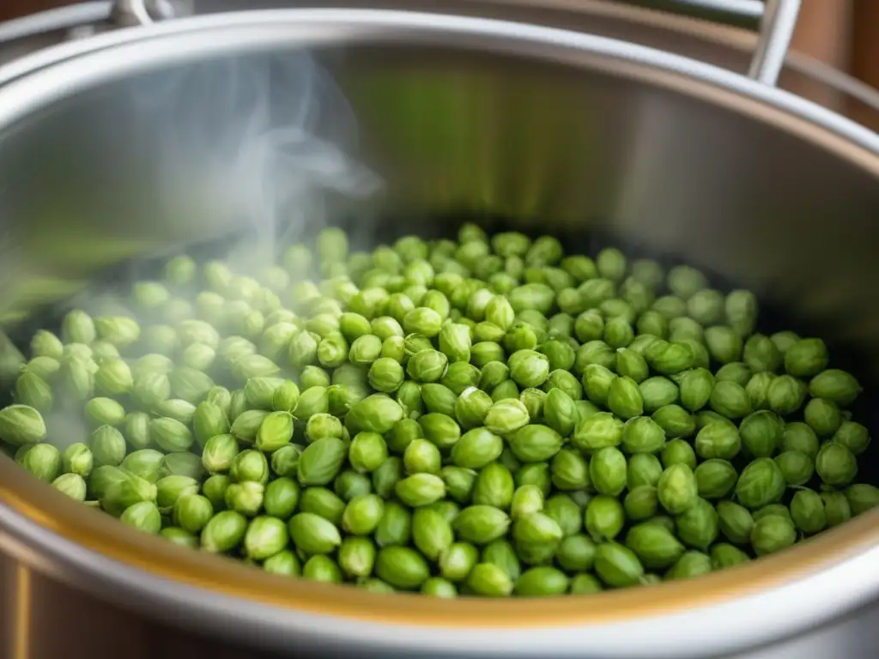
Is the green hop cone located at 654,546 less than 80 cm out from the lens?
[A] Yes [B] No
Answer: A
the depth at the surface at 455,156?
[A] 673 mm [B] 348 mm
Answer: A
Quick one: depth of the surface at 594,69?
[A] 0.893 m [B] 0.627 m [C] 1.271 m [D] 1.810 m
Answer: B
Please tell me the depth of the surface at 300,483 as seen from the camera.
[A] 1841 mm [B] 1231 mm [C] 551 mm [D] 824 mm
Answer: C
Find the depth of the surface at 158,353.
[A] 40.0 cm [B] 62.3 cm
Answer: B
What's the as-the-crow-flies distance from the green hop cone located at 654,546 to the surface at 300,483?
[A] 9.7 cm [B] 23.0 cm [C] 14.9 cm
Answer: C
